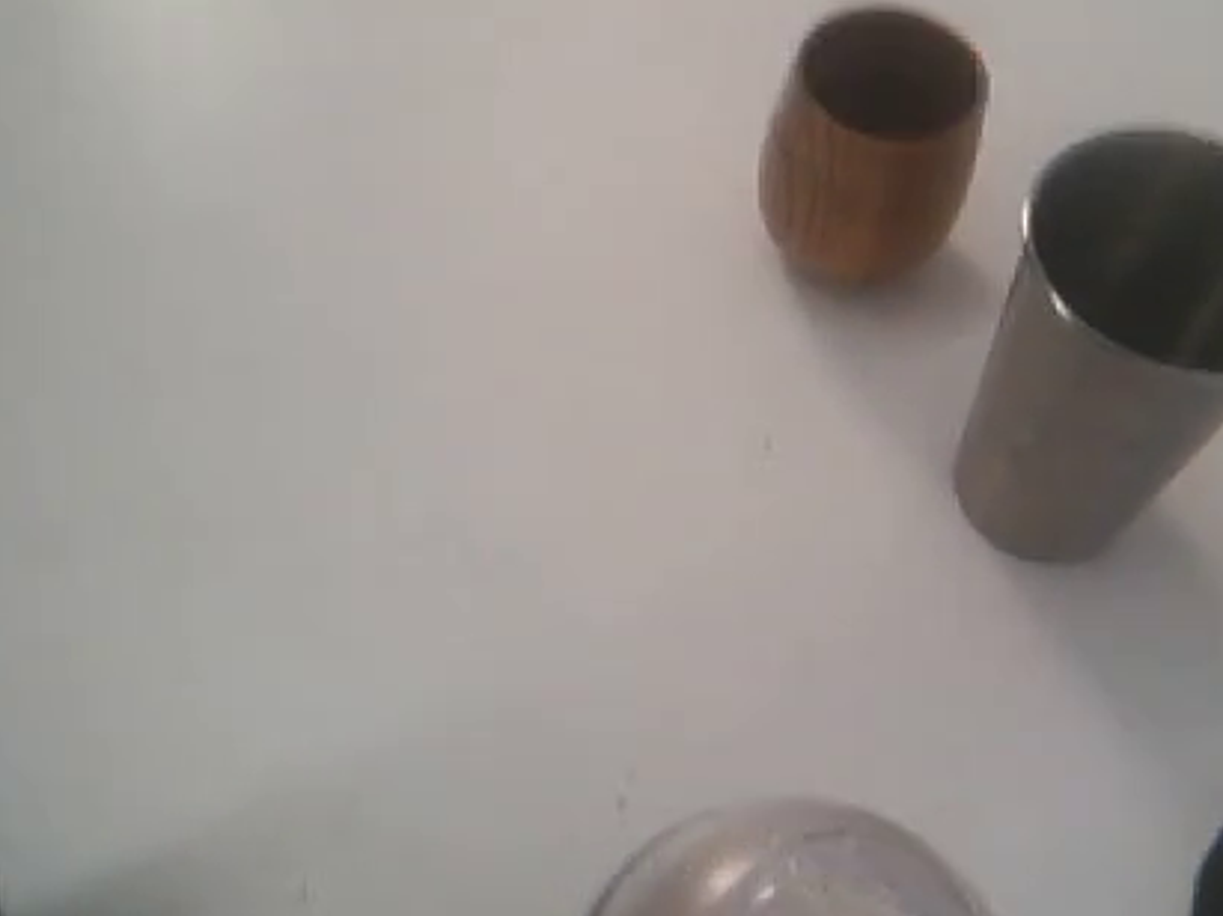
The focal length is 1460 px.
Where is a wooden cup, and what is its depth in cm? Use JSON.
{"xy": [870, 147], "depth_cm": 48.3}
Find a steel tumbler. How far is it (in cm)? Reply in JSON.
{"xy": [1179, 278], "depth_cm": 44.2}
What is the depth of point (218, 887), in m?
0.43
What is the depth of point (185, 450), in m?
0.50
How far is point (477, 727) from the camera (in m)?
0.46
